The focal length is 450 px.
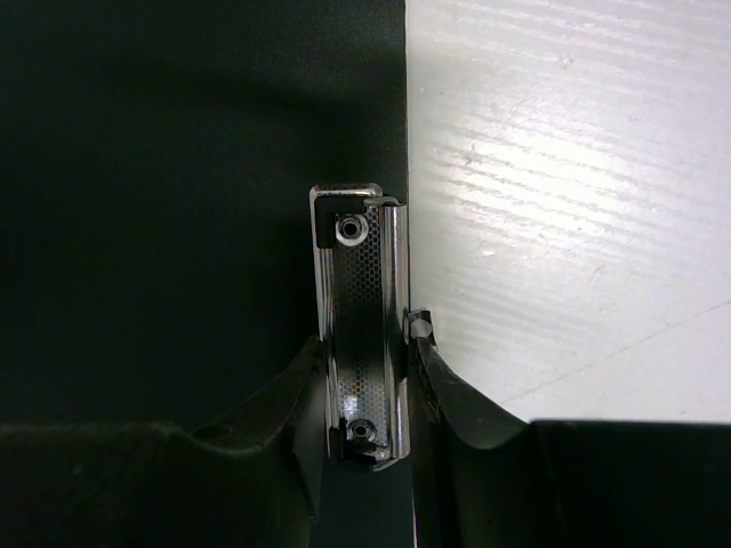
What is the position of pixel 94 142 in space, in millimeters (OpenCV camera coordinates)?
(-86, -42, 138)

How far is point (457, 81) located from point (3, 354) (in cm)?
18.0

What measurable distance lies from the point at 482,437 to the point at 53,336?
0.16 meters

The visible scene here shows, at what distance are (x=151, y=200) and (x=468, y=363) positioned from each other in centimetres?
11.6

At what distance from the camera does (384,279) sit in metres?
0.13

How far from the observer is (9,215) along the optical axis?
5.73 inches

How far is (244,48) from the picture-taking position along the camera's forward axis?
5.06 inches

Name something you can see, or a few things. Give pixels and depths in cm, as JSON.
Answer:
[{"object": "black board", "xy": [173, 206], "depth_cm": 14.1}]

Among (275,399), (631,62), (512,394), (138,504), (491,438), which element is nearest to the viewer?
(138,504)

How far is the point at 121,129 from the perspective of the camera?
13.6 cm

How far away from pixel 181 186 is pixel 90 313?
57mm

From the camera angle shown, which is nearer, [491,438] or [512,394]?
[491,438]

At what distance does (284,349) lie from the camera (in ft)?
0.50

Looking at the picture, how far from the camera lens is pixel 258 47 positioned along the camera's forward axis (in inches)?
5.05

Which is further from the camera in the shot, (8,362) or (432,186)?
(8,362)

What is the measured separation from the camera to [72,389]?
0.16 m

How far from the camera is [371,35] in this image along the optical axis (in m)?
0.13

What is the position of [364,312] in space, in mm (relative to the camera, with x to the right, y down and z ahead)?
(-2, 10, 130)
